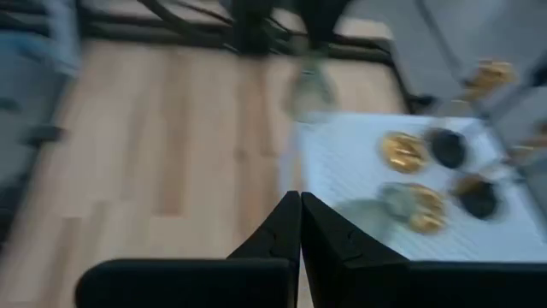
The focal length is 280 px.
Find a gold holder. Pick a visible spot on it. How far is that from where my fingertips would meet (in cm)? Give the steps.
Where the fingertips would meet: pixel (301, 203), depth ~ 10.9 cm
Gold holder: pixel (403, 150), depth ~ 38.3 cm
Forward = object depth - fingertip depth = 38.3 - 10.9 = 27.4 cm
Right of the fingertips ~ 16.8 cm
Down from the fingertips ~ -2.6 cm
Distance = sqrt(forward**2 + right**2 + down**2) = sqrt(27.4**2 + 16.8**2 + (-2.6)**2) = 32.2 cm
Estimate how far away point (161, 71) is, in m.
0.60
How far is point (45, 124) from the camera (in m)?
0.49
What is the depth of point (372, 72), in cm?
71.1
